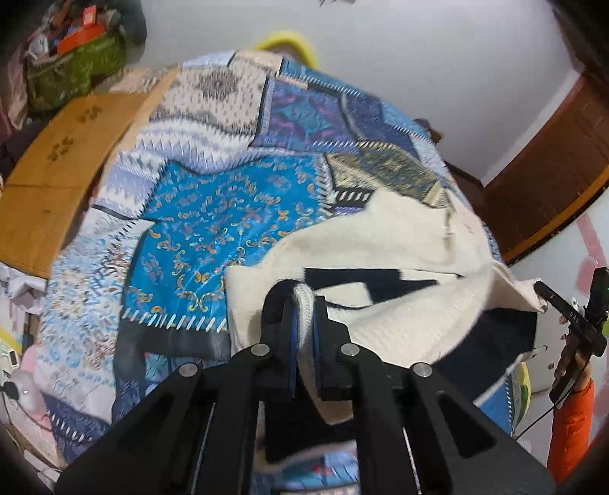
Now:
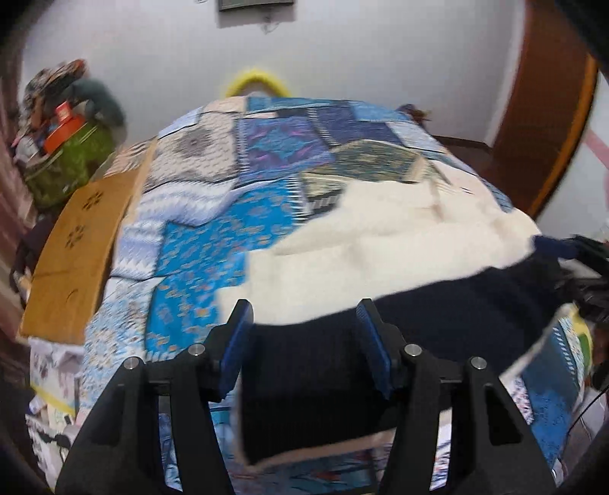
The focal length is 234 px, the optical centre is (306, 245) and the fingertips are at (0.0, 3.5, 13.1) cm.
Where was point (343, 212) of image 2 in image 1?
[370, 217]
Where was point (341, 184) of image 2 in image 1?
[368, 184]
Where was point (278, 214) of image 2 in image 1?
[302, 193]
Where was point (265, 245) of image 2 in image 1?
[286, 223]
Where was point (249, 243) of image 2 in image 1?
[266, 214]
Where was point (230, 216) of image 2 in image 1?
[241, 175]
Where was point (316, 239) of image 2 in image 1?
[342, 238]
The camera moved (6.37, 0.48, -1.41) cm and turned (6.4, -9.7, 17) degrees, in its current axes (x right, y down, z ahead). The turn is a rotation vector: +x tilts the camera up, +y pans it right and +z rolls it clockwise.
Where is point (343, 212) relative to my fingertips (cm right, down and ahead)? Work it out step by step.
Same point in image 1: (370, 217)
Lens distortion: small
Corrected for the turn = (370, 217) rotated by (-6.4, 9.7, -17) degrees = (406, 218)
Parallax in x = 406 - 343 = 63 px
Pixels from centre = 406 - 306 = 100 px
Depth = (focal length × move right - pixels from centre × move ahead) / parallax = (234 × 6.37 - 100 × (-1.41)) / 63 = (1490.58 - (-141)) / 63 = 1631.58 / 63 = 25.9 cm
Right of the camera = (x - centre x) × depth / focal length = (343 - 306) × 25.9 / 234 = 4.1 cm
Down from the camera = (y - centre y) × depth / focal length = (212 - 245) × 25.9 / 234 = -3.7 cm
From the fingertips = (right, down, depth) - fingertips = (4.1, -3.7, 25.9) - (0.0, 3.5, 13.1) = (4.1, -7.2, 12.8) cm
Between the fingers? no
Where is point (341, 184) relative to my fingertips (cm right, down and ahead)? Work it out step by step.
Same point in image 1: (368, 184)
Lens distortion: small
Corrected for the turn = (368, 184) rotated by (-6.4, 9.7, -17) degrees = (392, 187)
Parallax in x = 392 - 341 = 51 px
Pixels from centre = 392 - 306 = 86 px
Depth = (focal length × move right - pixels from centre × move ahead) / parallax = (234 × 6.37 - 86 × (-1.41)) / 51 = (1490.58 - (-121.26)) / 51 = 1611.84 / 51 = 31.6 cm
Right of the camera ≈ 5.0 cm
Down from the camera ≈ -8.5 cm
From the fingertips = (right, down, depth) - fingertips = (5.0, -8.5, 31.6) - (0.0, 3.5, 13.1) = (5.0, -12.0, 18.5) cm
Between the fingers? no
